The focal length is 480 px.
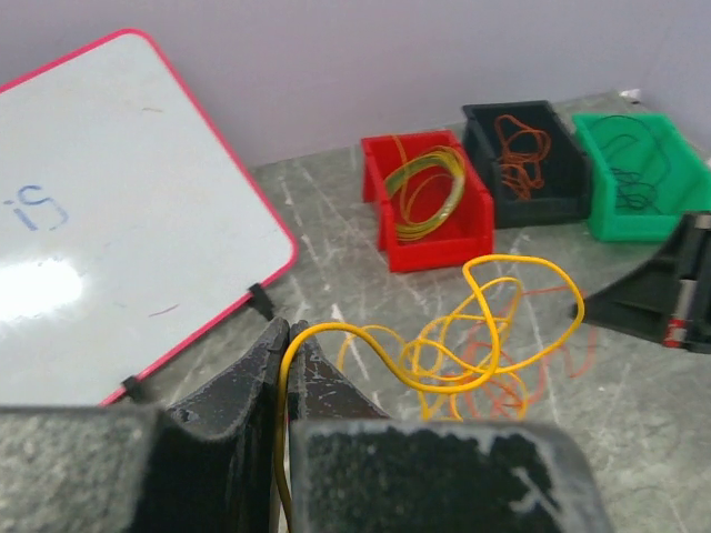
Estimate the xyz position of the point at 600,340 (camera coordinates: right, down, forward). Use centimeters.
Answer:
(25.4, 7.7, 52.3)

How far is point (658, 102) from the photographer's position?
852 mm

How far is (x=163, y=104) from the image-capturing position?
47.7cm

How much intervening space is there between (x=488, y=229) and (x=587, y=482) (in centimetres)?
53.3

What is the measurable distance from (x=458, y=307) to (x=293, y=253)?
0.625 feet

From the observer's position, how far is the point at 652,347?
0.521 m

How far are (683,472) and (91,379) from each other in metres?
0.532

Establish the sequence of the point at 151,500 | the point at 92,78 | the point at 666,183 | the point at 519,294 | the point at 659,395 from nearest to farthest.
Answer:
the point at 151,500, the point at 92,78, the point at 659,395, the point at 519,294, the point at 666,183

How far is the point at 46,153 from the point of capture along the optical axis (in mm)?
426

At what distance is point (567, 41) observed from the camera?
0.750 metres

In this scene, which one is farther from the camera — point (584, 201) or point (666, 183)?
point (666, 183)

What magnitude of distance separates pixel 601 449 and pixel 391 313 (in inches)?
9.04

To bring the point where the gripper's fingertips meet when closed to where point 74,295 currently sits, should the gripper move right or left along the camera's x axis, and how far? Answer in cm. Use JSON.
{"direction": "left", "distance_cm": 24.1}

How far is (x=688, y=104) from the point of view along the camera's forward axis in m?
0.807

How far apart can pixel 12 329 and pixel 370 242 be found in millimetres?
392

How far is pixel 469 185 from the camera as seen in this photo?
22.41 inches

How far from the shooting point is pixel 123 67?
46.3 cm

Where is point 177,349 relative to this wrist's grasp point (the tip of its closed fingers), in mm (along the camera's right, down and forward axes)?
(-155, 63, 307)

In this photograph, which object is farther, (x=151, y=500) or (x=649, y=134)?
(x=649, y=134)

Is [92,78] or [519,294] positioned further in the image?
[519,294]

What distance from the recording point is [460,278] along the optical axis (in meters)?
0.570

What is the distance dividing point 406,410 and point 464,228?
0.240 meters

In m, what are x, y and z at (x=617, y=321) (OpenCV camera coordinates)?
(0.211, 0.045, 0.407)

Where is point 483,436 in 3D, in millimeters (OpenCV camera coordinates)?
(9, 12, 34)

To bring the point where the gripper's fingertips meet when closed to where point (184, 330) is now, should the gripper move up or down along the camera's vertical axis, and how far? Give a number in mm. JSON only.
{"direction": "down", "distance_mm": 45}

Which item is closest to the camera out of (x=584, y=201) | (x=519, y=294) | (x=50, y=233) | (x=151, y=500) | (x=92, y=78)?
(x=151, y=500)

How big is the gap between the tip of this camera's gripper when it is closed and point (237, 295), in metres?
0.353
